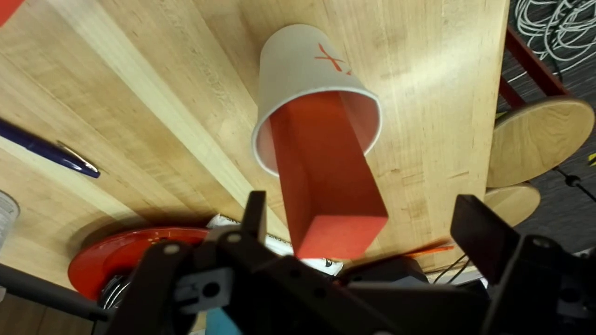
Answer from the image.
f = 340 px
how far away is the spot at 99,191 from the camera in this shot
A) 20 in
B) 14 in
C) 9 in
Answer: B)
The dark pen at 47,150 to the white cup at 298,69, how far?
A) 9 in
B) 14 in
Answer: A)
dist the spot at 299,243 to the spot at 61,117?
A) 9 in
B) 40 in
C) 19 in
Answer: A)
